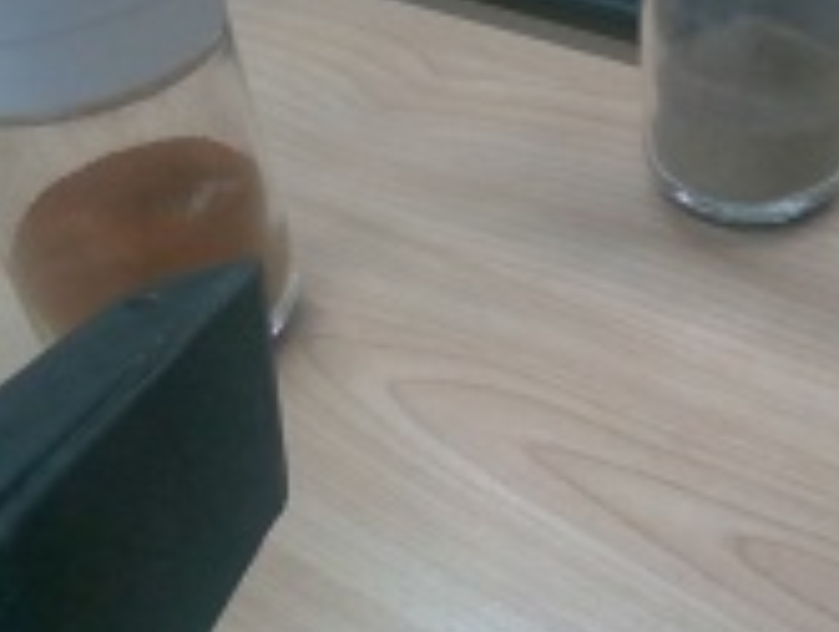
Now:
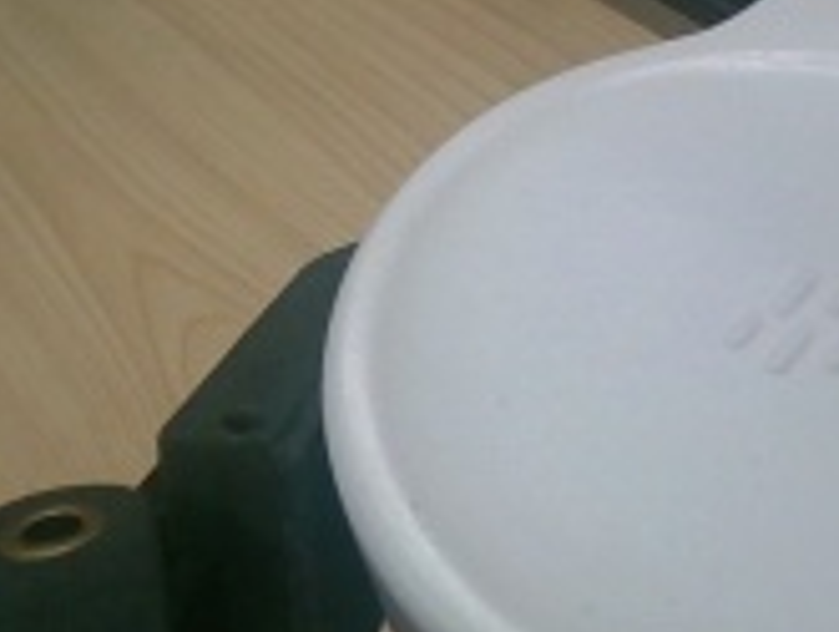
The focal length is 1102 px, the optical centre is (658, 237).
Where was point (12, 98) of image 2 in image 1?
out of view
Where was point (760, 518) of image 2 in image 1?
out of view
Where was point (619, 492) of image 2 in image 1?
out of view
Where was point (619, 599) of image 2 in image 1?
out of view
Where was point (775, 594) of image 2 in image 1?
out of view
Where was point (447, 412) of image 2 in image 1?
out of view
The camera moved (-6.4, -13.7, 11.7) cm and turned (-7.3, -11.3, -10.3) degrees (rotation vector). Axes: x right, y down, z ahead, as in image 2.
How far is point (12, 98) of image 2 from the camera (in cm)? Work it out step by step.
In image 1: out of view, so can't triangulate
Depth: about 32.6 cm
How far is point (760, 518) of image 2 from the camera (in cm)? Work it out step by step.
In image 1: out of view, so can't triangulate
Depth: about 6.2 cm
